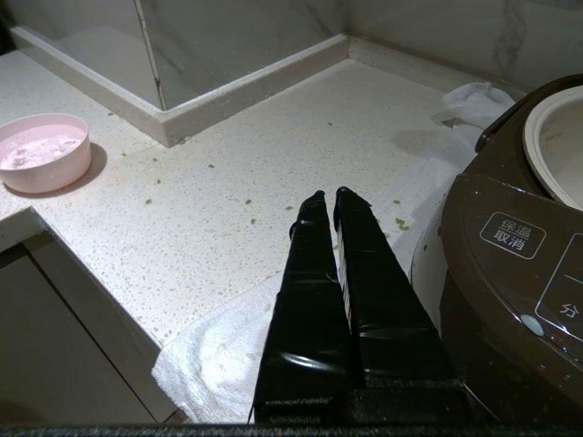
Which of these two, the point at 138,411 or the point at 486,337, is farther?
the point at 138,411

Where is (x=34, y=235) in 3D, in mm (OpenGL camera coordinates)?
(-309, -21, -480)

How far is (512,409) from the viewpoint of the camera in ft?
0.454

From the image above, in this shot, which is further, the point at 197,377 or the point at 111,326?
the point at 111,326

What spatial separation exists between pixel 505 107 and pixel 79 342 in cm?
73.7

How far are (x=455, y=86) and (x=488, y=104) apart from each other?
0.111 m

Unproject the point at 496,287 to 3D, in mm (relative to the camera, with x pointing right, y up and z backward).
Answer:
(76, -26, -140)

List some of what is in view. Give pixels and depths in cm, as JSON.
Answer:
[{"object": "rice cooker", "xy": [552, 272], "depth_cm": 14.0}]

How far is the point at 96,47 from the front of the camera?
1.804 feet

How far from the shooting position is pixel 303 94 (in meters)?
0.639

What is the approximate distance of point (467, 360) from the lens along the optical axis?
0.149 m

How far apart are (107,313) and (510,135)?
0.621m

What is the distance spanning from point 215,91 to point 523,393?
52.9cm

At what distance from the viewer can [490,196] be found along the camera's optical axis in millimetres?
171

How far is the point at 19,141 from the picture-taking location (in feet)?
1.638

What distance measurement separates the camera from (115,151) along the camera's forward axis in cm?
52.9

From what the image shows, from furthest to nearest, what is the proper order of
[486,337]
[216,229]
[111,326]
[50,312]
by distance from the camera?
[111,326]
[50,312]
[216,229]
[486,337]

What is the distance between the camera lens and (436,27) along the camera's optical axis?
619 mm
